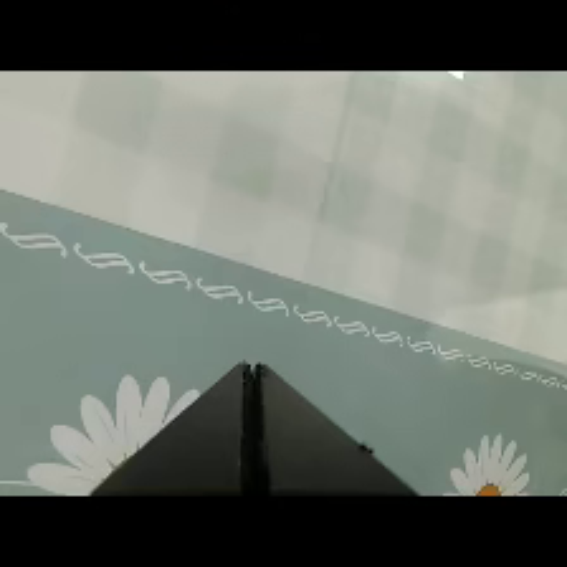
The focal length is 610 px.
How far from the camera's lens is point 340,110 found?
379 mm

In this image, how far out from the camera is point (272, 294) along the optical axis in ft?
1.185

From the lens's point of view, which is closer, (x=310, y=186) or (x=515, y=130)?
(x=310, y=186)

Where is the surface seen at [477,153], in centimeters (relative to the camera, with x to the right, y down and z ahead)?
(15.9, -10.5, 45.4)

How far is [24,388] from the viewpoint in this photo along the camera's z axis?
285 millimetres

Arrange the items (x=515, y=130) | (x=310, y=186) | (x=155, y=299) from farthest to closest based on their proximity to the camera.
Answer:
(x=515, y=130), (x=310, y=186), (x=155, y=299)

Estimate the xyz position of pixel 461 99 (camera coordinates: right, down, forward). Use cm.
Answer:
(14.3, -14.1, 44.0)

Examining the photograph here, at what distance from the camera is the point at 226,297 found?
0.343m

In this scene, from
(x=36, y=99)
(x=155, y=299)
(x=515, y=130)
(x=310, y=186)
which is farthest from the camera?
(x=515, y=130)

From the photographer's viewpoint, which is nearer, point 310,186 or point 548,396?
point 310,186

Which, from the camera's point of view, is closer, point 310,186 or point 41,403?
point 41,403

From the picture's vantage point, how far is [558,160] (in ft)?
1.679

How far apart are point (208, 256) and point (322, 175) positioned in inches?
3.69

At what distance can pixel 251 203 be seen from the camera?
1.142 ft

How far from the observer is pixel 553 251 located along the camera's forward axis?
0.518m

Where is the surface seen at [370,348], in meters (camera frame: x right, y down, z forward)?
(0.071, 0.037, 0.409)

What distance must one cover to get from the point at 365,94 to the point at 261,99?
0.081 m

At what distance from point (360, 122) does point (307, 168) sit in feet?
0.174

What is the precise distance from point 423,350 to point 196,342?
18.5 centimetres

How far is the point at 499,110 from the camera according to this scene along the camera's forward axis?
0.465m

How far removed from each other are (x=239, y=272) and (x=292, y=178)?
0.066 metres

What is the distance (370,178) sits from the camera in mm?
397

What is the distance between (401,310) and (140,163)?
20.9 centimetres
